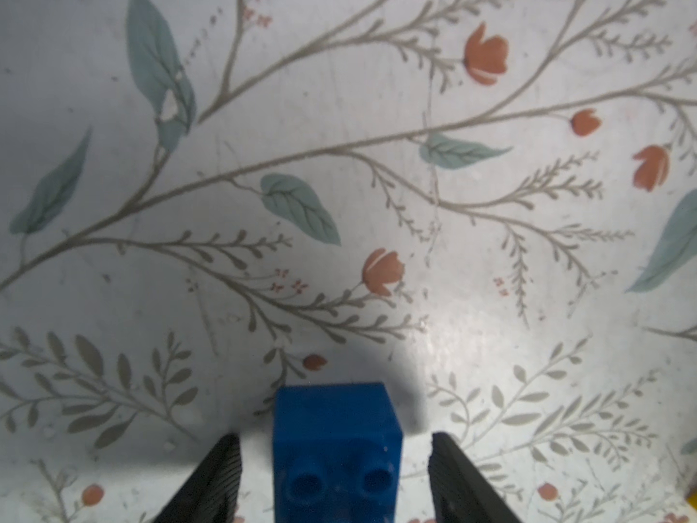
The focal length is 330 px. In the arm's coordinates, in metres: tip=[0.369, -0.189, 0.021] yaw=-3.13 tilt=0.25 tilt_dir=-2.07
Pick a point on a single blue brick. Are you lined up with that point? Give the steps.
Single blue brick: at (335, 457)
Where the gripper would land: (331, 448)
Error right in the picture ≈ -0.001 m
Error up in the picture ≈ 0.010 m, ignoring height (the point only appears below the landing spot because of the viewpoint)
Picture right, in the arm's axes = (cos(yaw), sin(yaw)) = (cos(-3.13), sin(-3.13)) = (-1.000, -0.012)
Picture up, in the arm's axes = (-sin(yaw), cos(yaw)) = (0.012, -1.000)
Move = error right * picture right + error up * picture up = -0.001 * (-1.000, -0.012) + 0.010 * (0.012, -1.000) = (0.001, -0.010) m
Goal = tip + move = (0.369, -0.189) + (0.001, -0.010) = (0.370, -0.199) m
Distance to move = sqrt(0.001^2 + (-0.010)^2) = 0.010 m
Lined up (within 0.02 m)? 0.010 < 0.02, so yes
